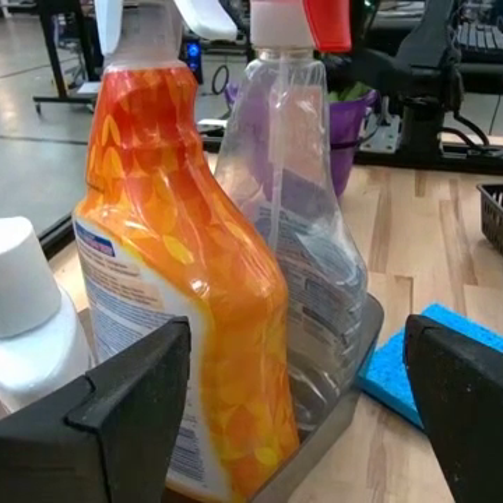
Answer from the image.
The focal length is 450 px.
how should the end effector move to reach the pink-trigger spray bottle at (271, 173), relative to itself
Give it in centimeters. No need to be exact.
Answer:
0 to the left, 2 up, 12 forward
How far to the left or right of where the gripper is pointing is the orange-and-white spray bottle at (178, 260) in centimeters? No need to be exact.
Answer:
4 to the left
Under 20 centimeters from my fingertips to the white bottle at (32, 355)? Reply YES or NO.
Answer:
YES
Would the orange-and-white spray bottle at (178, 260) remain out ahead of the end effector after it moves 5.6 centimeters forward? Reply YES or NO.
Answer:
YES
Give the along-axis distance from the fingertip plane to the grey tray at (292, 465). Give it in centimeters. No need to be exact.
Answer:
8
